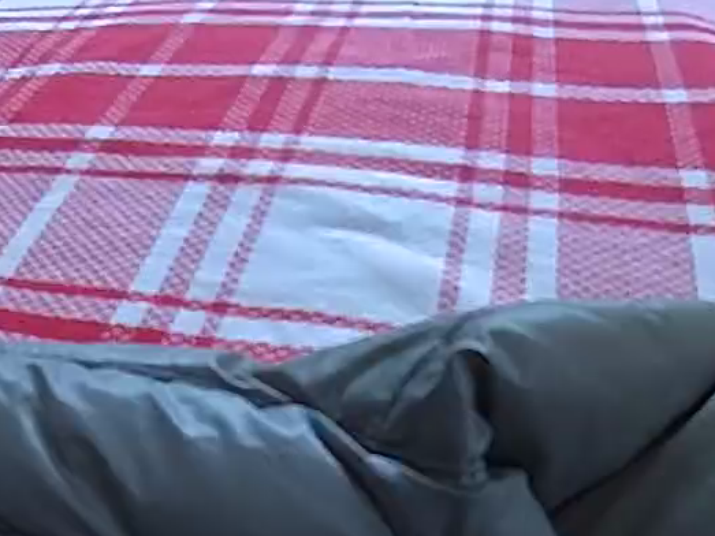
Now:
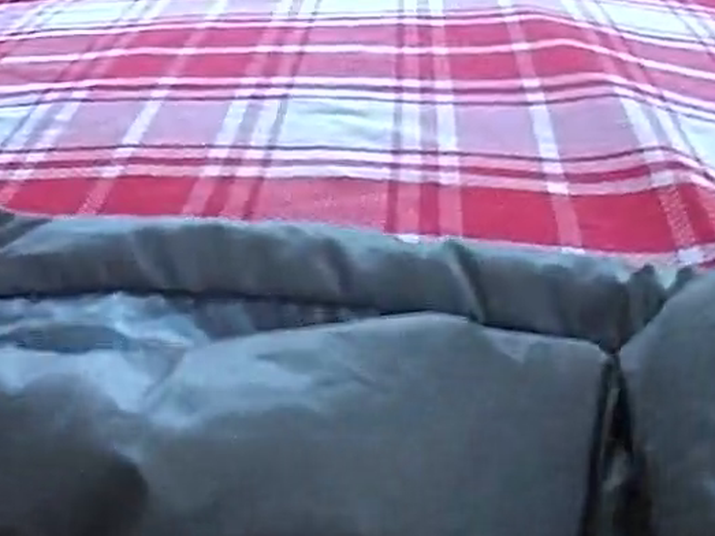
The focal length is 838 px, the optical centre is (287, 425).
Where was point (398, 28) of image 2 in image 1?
[553, 32]
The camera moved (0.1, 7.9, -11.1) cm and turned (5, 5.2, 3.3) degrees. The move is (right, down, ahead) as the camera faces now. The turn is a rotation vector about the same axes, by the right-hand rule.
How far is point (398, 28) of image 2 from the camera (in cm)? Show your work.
Same point in image 1: (553, 32)
Lens distortion: too large to triangulate
Estimated depth: about 34.1 cm
